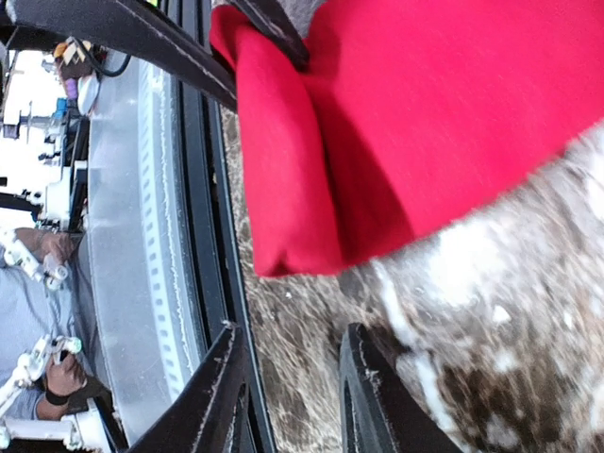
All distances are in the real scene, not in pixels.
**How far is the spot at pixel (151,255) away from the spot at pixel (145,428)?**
about 24.3 centimetres

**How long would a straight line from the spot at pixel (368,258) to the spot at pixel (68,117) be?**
about 326.1 centimetres

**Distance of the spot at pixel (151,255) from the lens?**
about 21.6 centimetres

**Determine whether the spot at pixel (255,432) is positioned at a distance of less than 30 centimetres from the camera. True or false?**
true

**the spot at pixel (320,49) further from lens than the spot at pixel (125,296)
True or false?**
false

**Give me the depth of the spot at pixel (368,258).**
about 8.2 centimetres

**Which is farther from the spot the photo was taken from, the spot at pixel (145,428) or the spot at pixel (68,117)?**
the spot at pixel (68,117)

